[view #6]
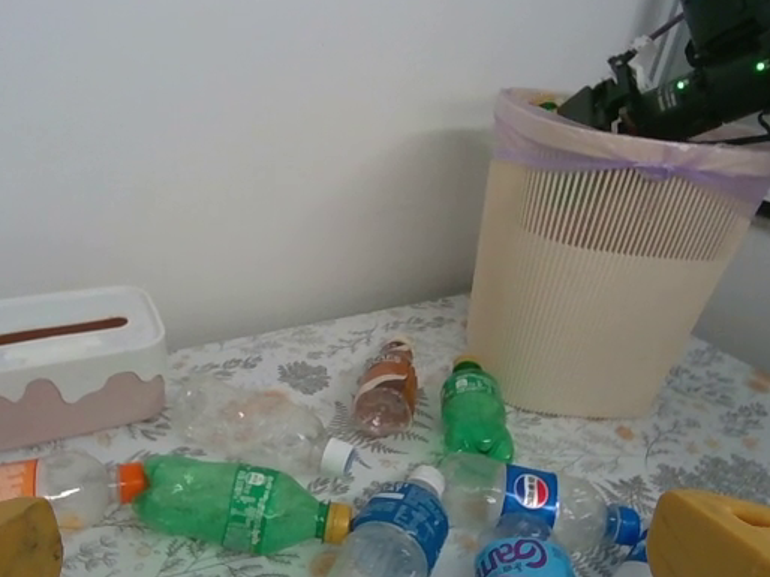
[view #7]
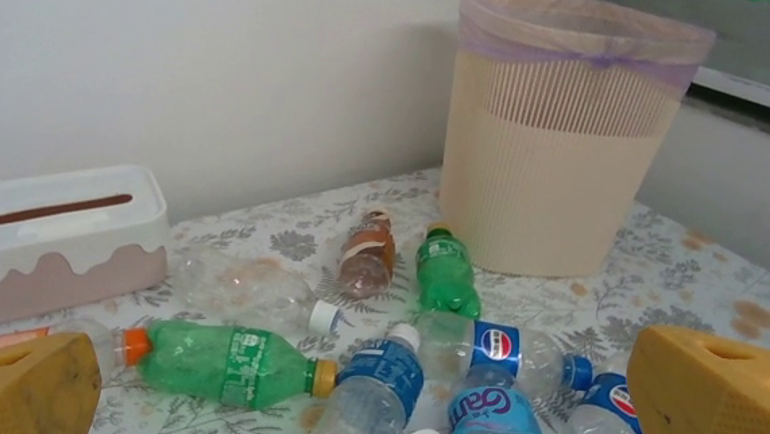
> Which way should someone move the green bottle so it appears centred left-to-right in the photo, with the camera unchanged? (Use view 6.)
right
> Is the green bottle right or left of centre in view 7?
left
